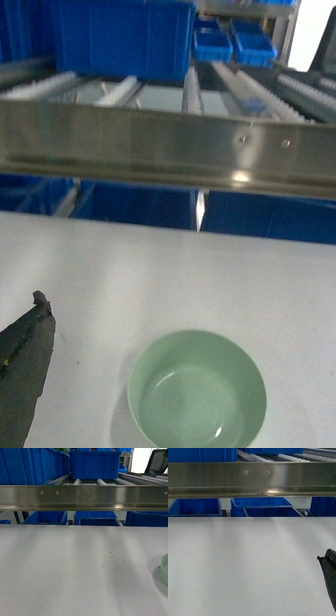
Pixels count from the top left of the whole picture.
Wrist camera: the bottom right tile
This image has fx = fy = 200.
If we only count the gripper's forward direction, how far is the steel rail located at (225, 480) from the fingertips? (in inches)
17in
